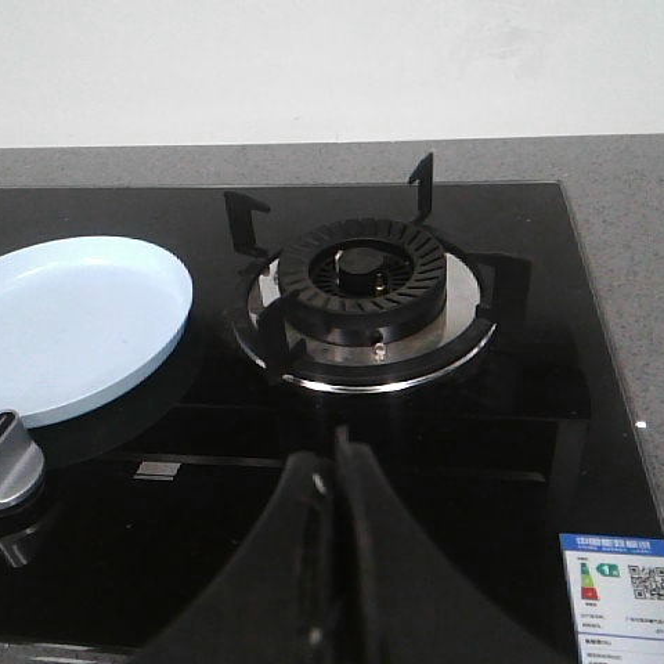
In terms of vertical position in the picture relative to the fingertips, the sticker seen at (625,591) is further down.
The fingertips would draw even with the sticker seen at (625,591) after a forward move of 12 cm.
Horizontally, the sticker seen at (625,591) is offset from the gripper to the right.
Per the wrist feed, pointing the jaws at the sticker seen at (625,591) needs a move down.
